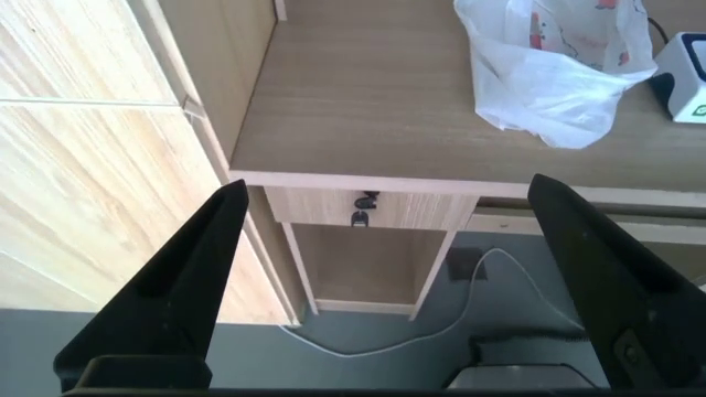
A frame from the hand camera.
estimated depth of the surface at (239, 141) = 45.5 cm
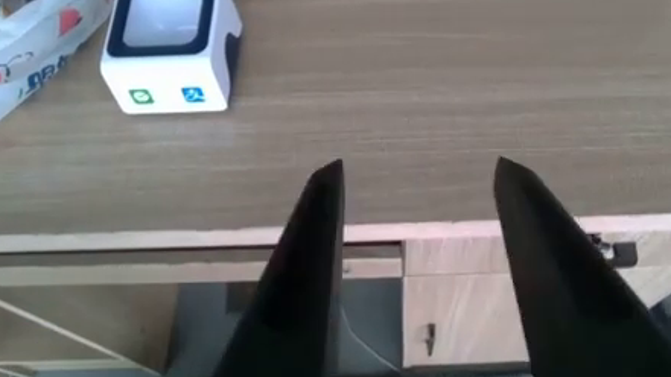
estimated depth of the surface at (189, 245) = 42.6 cm
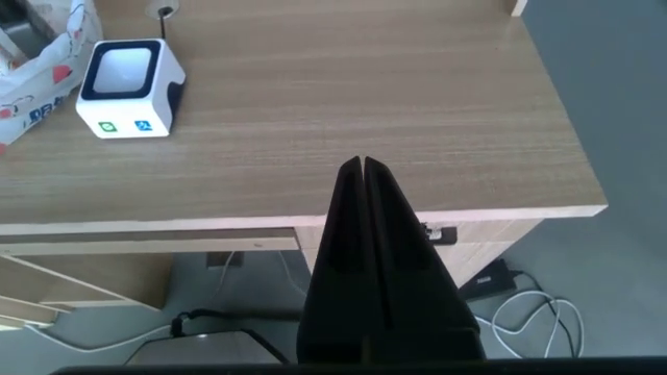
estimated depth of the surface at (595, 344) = 92.4 cm
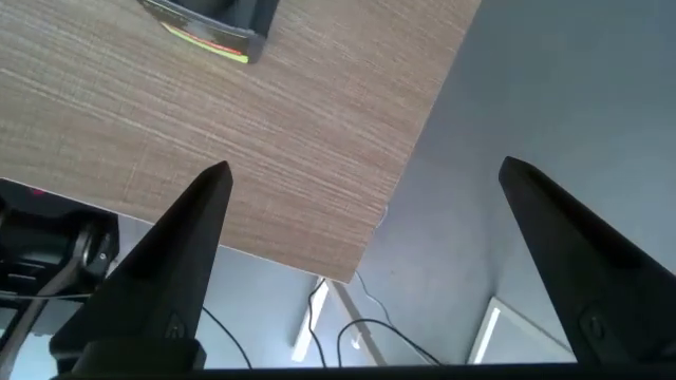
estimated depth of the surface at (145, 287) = 7.5 cm
